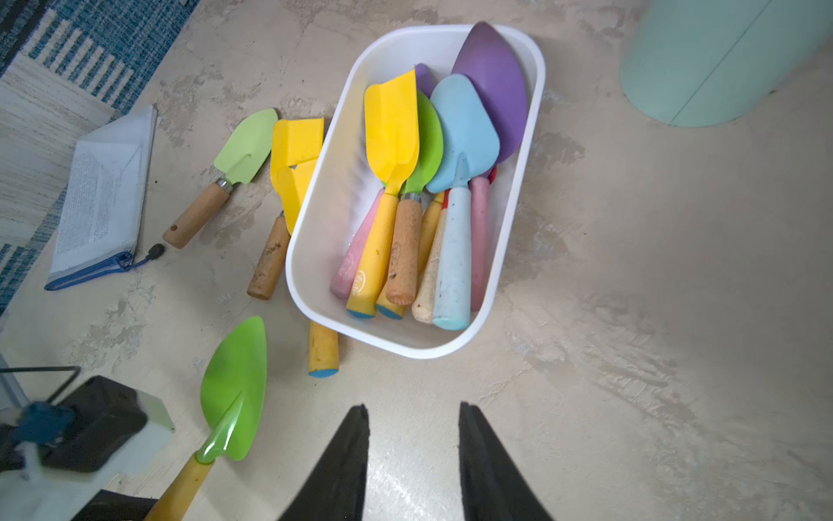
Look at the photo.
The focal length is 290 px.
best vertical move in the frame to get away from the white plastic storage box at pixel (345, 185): down
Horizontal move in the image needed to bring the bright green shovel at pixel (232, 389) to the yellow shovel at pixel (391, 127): right.
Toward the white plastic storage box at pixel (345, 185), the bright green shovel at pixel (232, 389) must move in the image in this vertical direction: up.
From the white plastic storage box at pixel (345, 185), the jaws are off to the right as seen in the photo.
